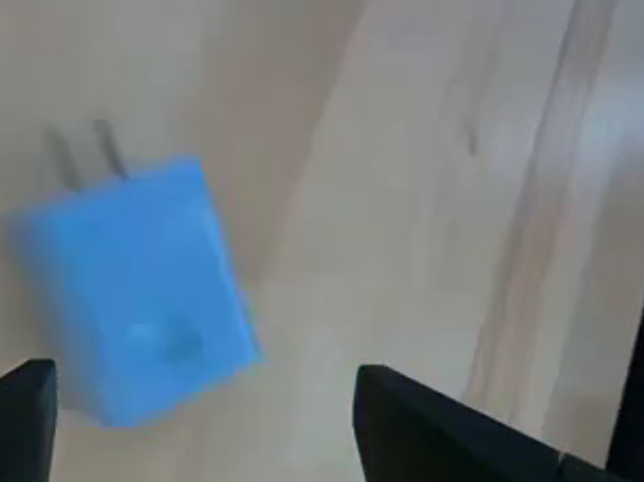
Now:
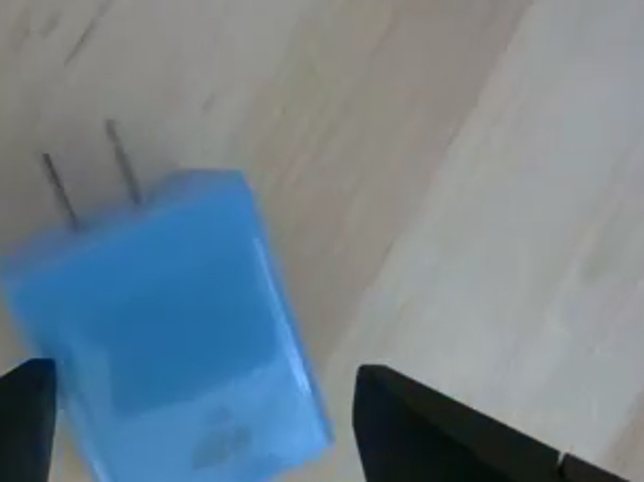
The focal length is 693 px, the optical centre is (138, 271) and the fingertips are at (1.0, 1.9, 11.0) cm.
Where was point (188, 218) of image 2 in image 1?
[157, 187]
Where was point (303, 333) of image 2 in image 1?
[236, 270]
